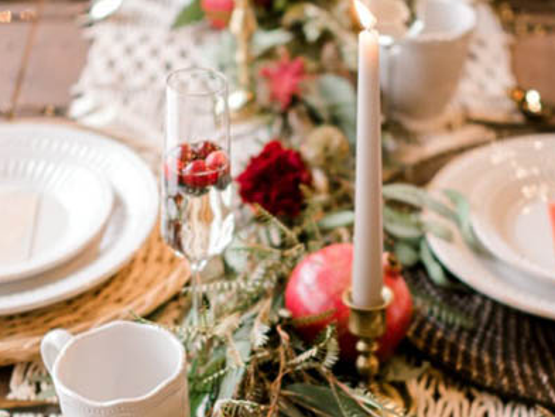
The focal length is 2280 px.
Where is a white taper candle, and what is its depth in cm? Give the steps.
Position in the image: (367, 170)
Endpoints: (367, 7), (367, 306)
Size in the image = 306 - 7 = 299 px
Actual size ≈ 20.8 cm
Depth = focal length · actual size / size in the image = 2280 · 20.8 / 299 = 158.6 cm
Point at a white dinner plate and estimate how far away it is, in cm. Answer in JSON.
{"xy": [4, 297], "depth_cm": 176.2}
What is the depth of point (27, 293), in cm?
176.5
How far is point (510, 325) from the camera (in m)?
1.768
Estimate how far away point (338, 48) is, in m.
2.092
